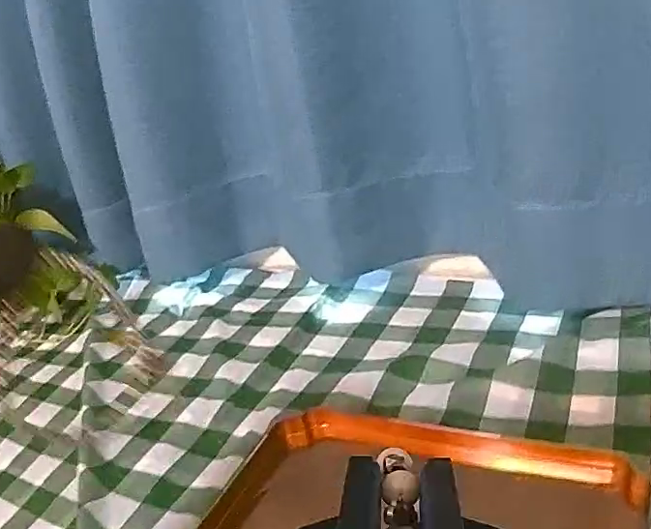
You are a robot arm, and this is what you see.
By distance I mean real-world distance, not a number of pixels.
Let me check the distance from point (568, 426) to point (342, 114).
32.2 centimeters

How far does the camera sit from point (410, 151)?
54.1 centimeters

Tell me the distance from the viewpoint to point (598, 146).
38.8 centimeters

What depth would a depth sensor at the camera report for point (342, 114)?
51.8 centimeters

From where this photo was taken, how far away is point (128, 237)?
69.1 centimeters

what depth is point (568, 426) at
36.6 centimeters

Of point (572, 360) and point (3, 371), which is a longer way from the camera?
point (3, 371)

Distance between point (128, 237) and point (572, 360) please
51.6 centimeters

